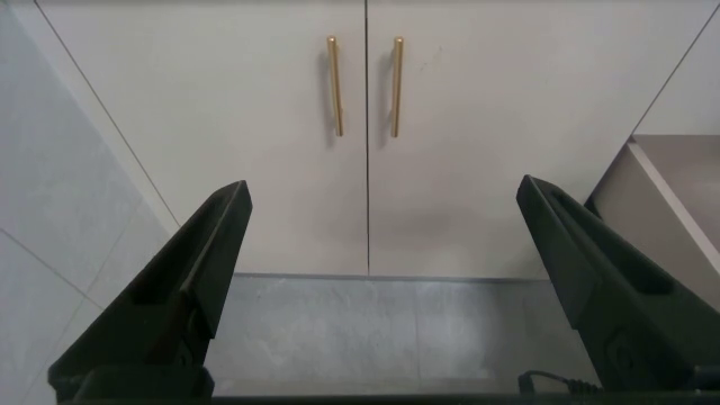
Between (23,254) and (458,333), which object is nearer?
(23,254)

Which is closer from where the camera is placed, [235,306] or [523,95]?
[523,95]

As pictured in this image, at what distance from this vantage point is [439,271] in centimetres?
92.6

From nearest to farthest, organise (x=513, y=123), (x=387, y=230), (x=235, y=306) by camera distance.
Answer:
(x=513, y=123)
(x=387, y=230)
(x=235, y=306)

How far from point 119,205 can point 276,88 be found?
38.4 centimetres

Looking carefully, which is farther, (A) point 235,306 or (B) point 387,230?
(A) point 235,306

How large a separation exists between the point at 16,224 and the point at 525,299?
3.613ft

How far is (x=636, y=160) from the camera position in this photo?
592mm

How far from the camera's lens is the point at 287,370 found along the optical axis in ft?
2.991

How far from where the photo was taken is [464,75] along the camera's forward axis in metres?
0.503

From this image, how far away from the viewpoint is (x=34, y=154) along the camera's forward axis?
48.4cm

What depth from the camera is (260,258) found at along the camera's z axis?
2.927 ft

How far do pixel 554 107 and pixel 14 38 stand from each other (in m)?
0.734

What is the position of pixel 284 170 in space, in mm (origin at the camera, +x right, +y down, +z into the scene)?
(-138, -65, 655)

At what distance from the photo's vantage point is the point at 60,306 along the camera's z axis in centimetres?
53.7

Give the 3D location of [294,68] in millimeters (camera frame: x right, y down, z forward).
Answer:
(-92, -190, 500)

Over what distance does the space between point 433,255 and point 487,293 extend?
0.286 meters

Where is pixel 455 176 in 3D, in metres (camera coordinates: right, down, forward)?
(0.169, -0.055, 0.658)

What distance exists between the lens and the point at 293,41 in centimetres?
46.9

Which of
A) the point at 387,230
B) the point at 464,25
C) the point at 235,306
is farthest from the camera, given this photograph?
the point at 235,306

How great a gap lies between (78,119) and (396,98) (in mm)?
489

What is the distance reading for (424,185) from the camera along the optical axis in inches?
26.71
